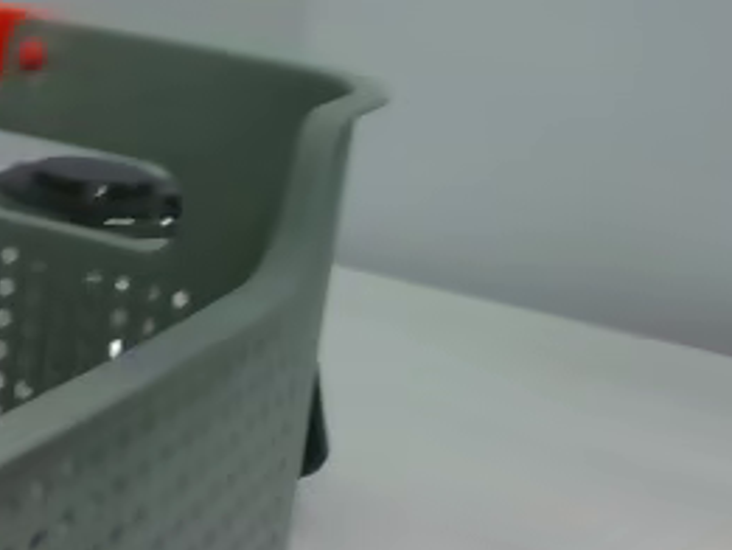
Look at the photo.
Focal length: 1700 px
How far back is point (674, 315) relative to point (646, 461), as seen by the camera? No need to be exact.
23 cm.
Estimate depth: point (105, 94). No need to be exact.
50 cm.
Which object has the greater depth, point (632, 425) or point (427, 116)?
Point (427, 116).
Tell me if point (497, 253) is farther away than point (183, 369).
Yep.
distance from point (183, 369) to point (646, 461)? No need to be exact.
45 cm.
Judging from the image, how far is point (105, 94) from point (427, 116)? No need to be exact.
52 cm.
